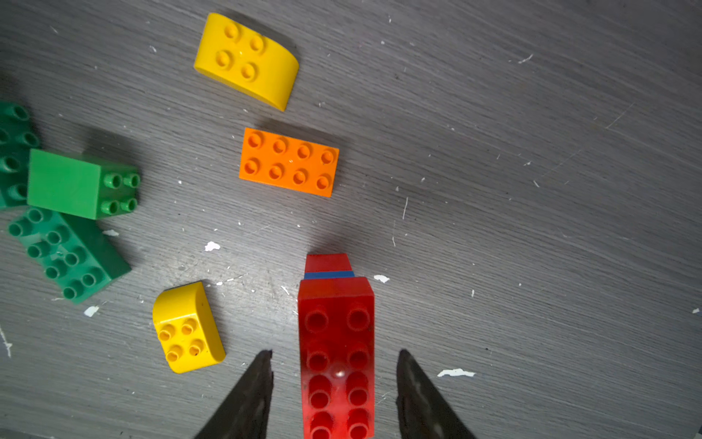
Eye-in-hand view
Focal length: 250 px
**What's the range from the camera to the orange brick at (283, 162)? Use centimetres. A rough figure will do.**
~16 centimetres

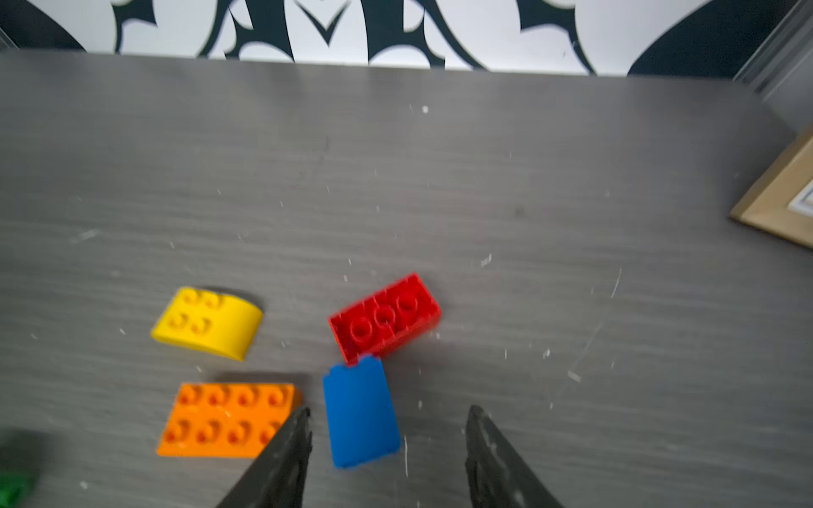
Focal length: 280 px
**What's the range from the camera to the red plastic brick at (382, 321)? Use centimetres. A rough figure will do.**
~17 centimetres

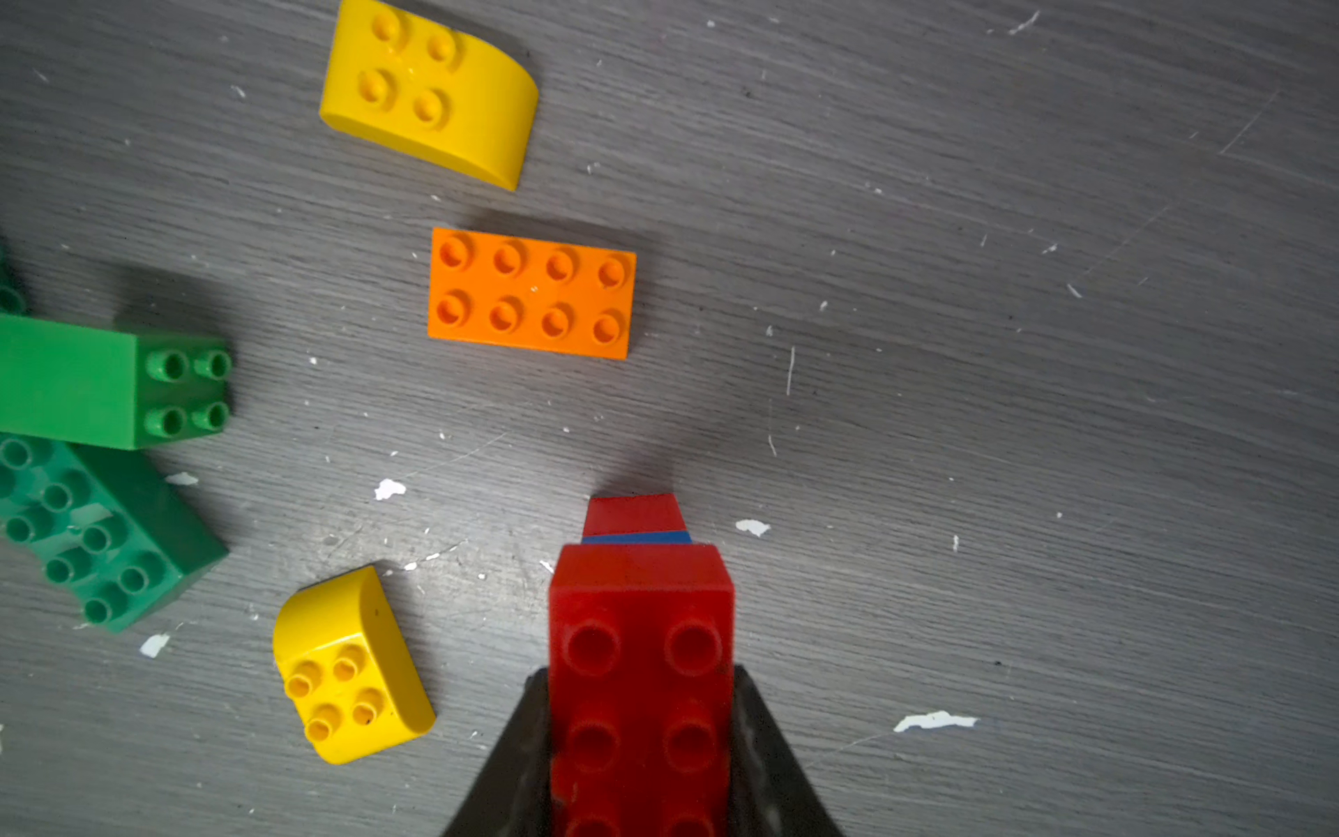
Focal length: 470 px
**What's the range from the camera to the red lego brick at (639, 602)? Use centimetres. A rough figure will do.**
~7 centimetres

